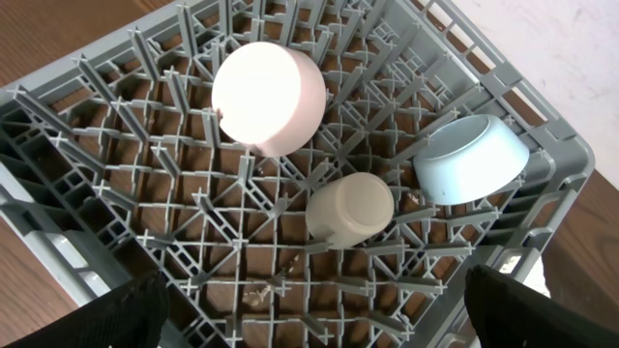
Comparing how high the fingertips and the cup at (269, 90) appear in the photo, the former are lower.
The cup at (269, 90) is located 0.227 m from the end effector's fingertips.
